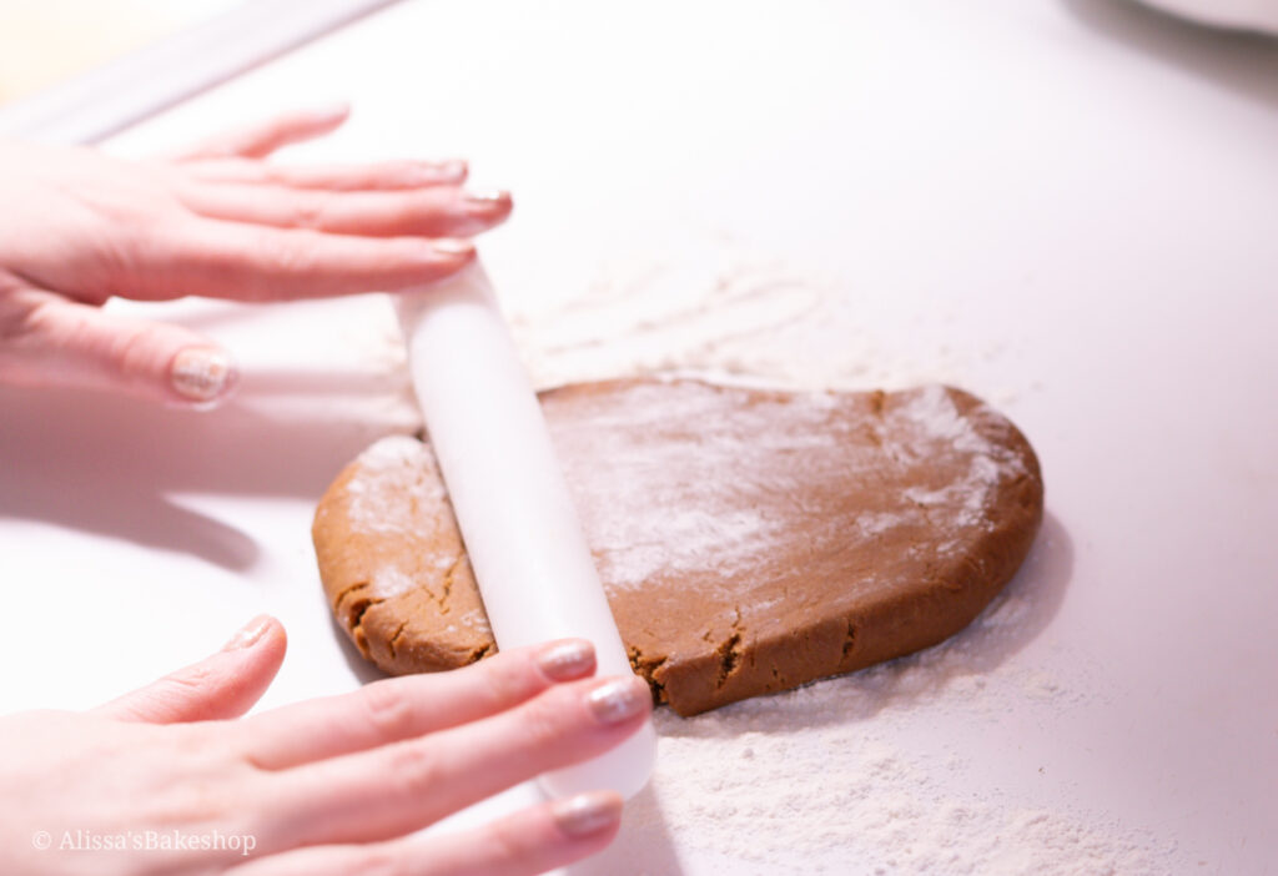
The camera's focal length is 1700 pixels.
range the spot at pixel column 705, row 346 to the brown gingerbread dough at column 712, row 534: 9.9 cm
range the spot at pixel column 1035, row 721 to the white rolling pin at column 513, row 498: 13.5 cm
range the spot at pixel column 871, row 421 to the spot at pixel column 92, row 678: 21.2 cm
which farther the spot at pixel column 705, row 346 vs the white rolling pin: The spot at pixel column 705, row 346
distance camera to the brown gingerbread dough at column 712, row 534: 43.3 cm
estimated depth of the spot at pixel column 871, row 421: 46.5 cm
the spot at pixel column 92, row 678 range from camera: 41.7 cm
